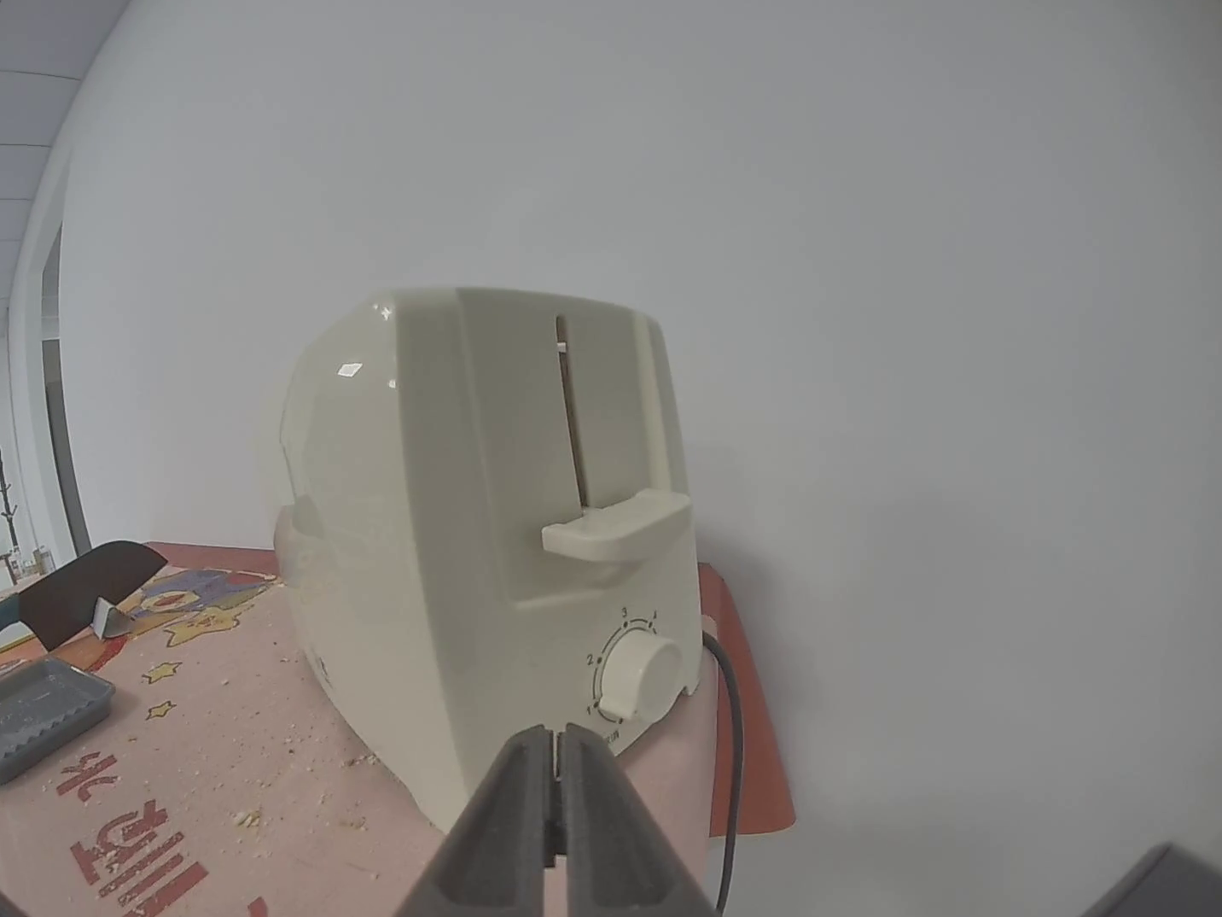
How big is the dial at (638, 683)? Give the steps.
Real size ≈ 2.9 cm
Edge pixels: (621, 723), (660, 636)
Size in the image = √((660 - 621)² + (723 - 636)²) = 95 px
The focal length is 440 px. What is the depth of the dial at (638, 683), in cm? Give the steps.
Depth = focal length · real size / size in the image = 440 · 2.9 / 95 = 13.4 cm
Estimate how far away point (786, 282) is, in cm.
26.6
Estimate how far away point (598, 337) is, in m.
0.142
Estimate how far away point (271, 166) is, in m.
0.426
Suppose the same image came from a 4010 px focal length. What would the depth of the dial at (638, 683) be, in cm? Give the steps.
Depth = focal length · real size / size in the image = 4010 · 2.9 / 95 = 122.4 cm
